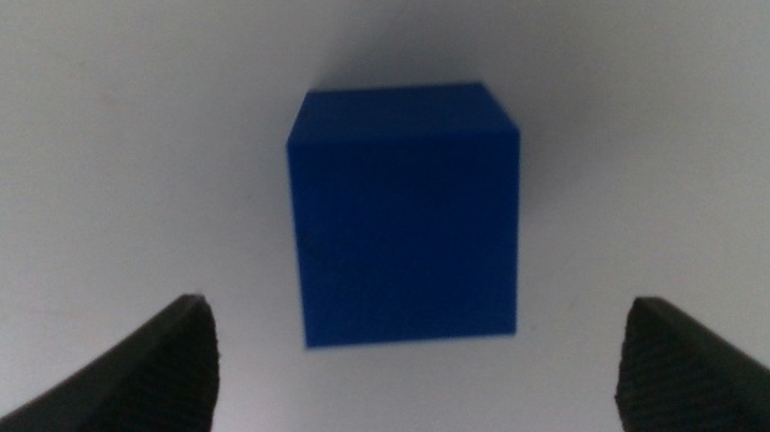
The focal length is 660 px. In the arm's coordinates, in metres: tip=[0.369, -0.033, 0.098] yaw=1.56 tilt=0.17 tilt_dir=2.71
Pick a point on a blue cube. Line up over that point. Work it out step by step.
Blue cube: pixel (403, 153)
Where the gripper would land: (401, 290)
Gap right in the image ~ 0.000 m
Gap up in the image ~ 0.031 m
Image right, in the arm's axes = (cos(yaw), sin(yaw)) = (cos(1.56), sin(1.56)) = (0.011, 1.000)
Image up, in the arm's axes = (-sin(yaw), cos(yaw)) = (-1.000, 0.011)
Move = gap right * image right + gap up * image up = 0.000 * (0.011, 1.000) + 0.031 * (-1.000, 0.011) = (-0.031, 0.000) m
Target = tip + move = (0.369, -0.033) + (-0.031, 0.000) = (0.338, -0.033) m
Distance to move = sqrt((-0.031)**2 + 0.000**2) = 0.031 m
Lined up before moving (within 0.02 m)? 0.031 >= 0.02, so no
